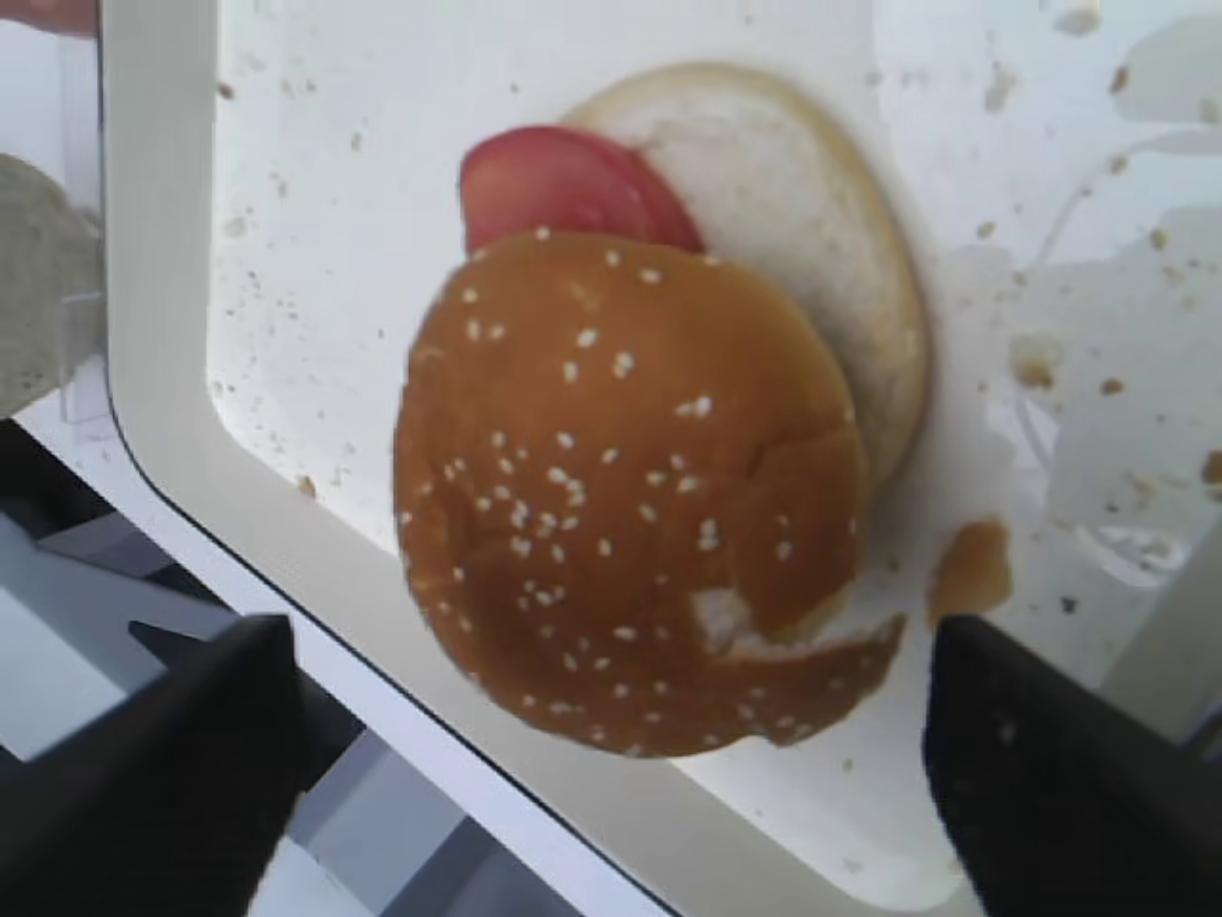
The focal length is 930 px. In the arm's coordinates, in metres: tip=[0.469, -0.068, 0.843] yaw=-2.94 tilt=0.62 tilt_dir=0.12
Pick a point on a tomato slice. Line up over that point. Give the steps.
Tomato slice: pixel (554, 186)
Going straight down, the gripper lands at: (675, 637)
Error right in the picture ≈ -0.043 m
Error up in the picture ≈ 0.058 m
Picture right, in the arm's axes = (cos(yaw), sin(yaw)) = (cos(-2.94), sin(-2.94)) = (-0.980, -0.200)
Picture up, in the arm's axes = (-sin(yaw), cos(yaw)) = (0.200, -0.980)
Move = error right × picture right + error up × picture up = -0.043 × (-0.980, -0.200) + 0.058 × (0.200, -0.980) = (0.054, -0.048) m
Goal = tip + move = (0.469, -0.068) + (0.054, -0.048) = (0.523, -0.116) m
Distance to move = √(0.054² + (-0.048)²) = 0.072 m
Lined up before moving (within 0.02 m)? 0.072 ≥ 0.02, so no
